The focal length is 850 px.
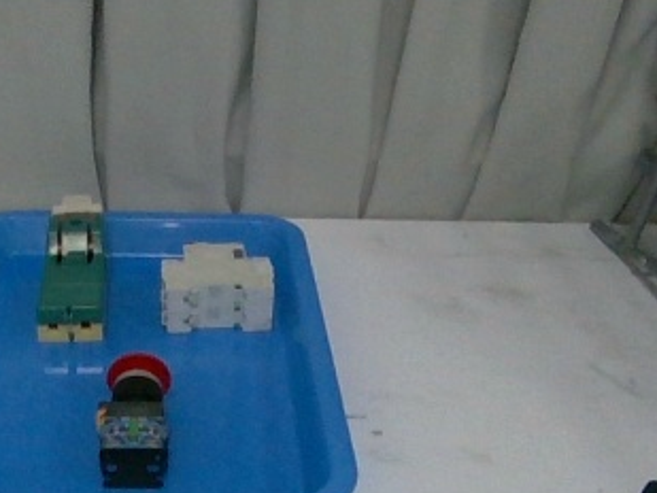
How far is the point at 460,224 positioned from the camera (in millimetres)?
794

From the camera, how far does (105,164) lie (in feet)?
2.312

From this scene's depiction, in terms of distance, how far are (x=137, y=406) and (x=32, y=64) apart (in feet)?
1.107

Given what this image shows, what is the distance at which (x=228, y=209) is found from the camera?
737 millimetres

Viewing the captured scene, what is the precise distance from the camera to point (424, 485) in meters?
0.484

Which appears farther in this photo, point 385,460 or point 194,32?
point 194,32

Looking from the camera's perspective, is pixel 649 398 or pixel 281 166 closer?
pixel 649 398

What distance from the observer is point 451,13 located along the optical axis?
0.678 metres

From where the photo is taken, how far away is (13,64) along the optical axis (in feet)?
2.140

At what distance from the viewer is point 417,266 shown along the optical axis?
71.5cm

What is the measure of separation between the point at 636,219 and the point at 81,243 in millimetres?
444

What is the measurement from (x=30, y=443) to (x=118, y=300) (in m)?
0.165

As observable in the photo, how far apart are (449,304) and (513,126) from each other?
0.541ft

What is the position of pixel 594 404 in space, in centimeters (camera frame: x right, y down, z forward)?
(16.7, 10.2, 56.9)

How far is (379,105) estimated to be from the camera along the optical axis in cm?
72.0

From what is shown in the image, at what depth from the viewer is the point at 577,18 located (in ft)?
2.256

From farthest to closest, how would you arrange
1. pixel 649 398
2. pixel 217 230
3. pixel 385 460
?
pixel 217 230 → pixel 649 398 → pixel 385 460

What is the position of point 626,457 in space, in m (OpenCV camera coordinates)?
(0.173, 0.126, 0.525)

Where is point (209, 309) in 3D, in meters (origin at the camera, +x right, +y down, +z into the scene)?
(-0.084, 0.044, 0.586)

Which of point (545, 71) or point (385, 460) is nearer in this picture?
point (385, 460)

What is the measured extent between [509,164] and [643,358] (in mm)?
203

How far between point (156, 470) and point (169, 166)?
33.1cm

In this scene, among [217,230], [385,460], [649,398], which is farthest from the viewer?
[217,230]
